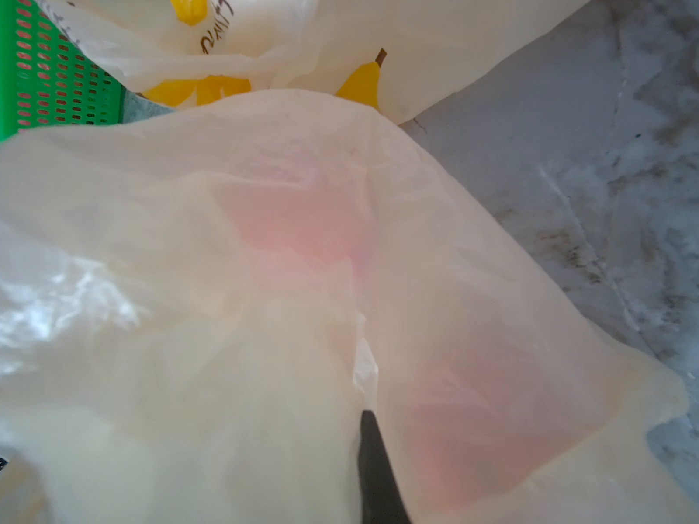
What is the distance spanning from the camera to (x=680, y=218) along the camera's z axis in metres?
0.123

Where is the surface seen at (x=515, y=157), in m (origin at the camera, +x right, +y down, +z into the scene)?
(0.088, -0.051, 0.152)

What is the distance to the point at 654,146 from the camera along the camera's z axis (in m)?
0.125

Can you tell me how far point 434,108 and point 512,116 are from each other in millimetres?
42

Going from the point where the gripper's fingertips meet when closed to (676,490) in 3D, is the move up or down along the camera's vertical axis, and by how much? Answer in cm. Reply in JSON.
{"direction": "down", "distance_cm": 5.2}

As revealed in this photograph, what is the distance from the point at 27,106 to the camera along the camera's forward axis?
26.1 cm

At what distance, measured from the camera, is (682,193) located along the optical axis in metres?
0.122

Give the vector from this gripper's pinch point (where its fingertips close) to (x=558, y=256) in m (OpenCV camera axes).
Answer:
(0.104, -0.053, 0.053)

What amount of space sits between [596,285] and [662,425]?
0.068 meters

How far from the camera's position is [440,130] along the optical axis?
169 millimetres

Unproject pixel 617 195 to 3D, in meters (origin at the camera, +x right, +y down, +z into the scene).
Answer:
(0.126, -0.029, 0.133)

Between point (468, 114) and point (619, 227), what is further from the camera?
point (468, 114)

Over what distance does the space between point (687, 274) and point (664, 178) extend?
41mm

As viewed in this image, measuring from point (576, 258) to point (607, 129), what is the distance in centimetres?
5.7

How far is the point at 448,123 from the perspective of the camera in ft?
0.545

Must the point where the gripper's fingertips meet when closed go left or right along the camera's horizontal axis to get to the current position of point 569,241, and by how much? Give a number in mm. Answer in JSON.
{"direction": "right", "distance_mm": 108}

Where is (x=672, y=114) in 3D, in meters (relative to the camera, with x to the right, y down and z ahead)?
(0.139, -0.059, 0.120)

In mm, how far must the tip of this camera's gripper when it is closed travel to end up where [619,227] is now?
146

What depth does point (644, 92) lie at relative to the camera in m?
0.124

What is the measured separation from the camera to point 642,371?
0.136 meters

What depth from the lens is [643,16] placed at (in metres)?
0.121

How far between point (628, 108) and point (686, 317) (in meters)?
0.092

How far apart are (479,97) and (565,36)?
0.042 meters
